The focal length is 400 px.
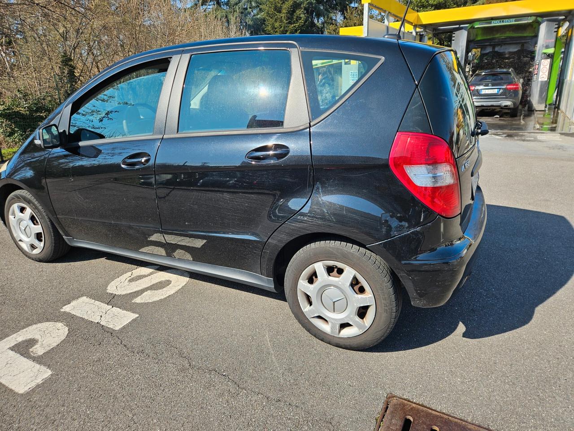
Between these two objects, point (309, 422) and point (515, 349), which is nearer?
point (309, 422)

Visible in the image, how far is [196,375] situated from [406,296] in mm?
1654

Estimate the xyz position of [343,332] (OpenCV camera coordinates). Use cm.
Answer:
(34, 71, 238)

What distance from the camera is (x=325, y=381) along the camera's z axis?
7.14ft

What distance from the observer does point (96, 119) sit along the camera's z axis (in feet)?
10.2

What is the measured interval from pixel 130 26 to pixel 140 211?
12408mm

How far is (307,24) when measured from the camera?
39.0 metres

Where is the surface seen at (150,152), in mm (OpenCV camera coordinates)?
(-930, -428, 2693)

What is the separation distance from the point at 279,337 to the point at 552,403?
4.89ft

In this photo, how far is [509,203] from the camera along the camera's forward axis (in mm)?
4977

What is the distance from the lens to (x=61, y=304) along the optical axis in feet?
9.95

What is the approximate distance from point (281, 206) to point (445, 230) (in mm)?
904

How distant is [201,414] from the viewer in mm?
1982

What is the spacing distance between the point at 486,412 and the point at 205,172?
200 centimetres

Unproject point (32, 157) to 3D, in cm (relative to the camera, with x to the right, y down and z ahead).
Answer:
(-217, -50, 338)

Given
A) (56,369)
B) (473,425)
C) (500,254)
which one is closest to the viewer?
(473,425)

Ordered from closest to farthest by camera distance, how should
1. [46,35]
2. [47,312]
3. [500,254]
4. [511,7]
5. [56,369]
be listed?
[56,369], [47,312], [500,254], [46,35], [511,7]

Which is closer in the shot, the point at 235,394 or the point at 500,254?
the point at 235,394

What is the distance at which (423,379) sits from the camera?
2170mm

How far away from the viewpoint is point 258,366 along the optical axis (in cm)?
230

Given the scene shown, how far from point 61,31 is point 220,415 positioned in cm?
1250

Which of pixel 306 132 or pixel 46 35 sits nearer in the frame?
pixel 306 132

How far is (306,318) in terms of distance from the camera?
8.11 feet
